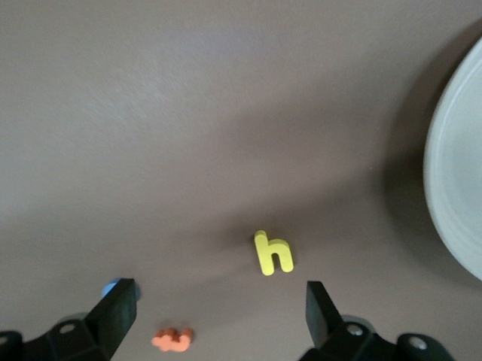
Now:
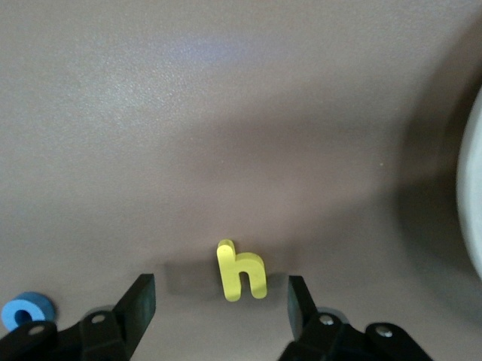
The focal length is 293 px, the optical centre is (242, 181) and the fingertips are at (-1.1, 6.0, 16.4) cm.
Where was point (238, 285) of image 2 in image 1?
[271, 263]
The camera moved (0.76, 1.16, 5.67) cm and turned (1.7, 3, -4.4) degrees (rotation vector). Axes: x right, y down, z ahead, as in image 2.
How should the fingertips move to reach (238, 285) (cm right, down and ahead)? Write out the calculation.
Match in image 1: (271, 263)
Lens distortion: small
Without the rotation = (271, 263) rotated by (-1.7, -3, 4.4) degrees = (249, 274)
Shift in x = 249 - 238 = 11 px
Pixels from centre = 249 - 242 = 7 px
Depth = (focal length * move right - pixels from centre * move ahead) / shift = (293 * 0.76 - 7 * 5.67) / 11 = (222.68 - 39.69) / 11 = 182.99 / 11 = 16.6 cm
Right of the camera = (x - centre x) * depth / focal length = (238 - 242) * 16.6 / 293 = -0.2 cm
Down from the camera = (y - centre y) * depth / focal length = (285 - 181) * 16.6 / 293 = 5.9 cm
From the fingertips = (right, down, depth) - fingertips = (-0.2, 5.9, 16.6) - (-1.1, 6.0, 16.4) = (0.9, -0.1, 0.2) cm
Would closing now pinch that exact spot? yes
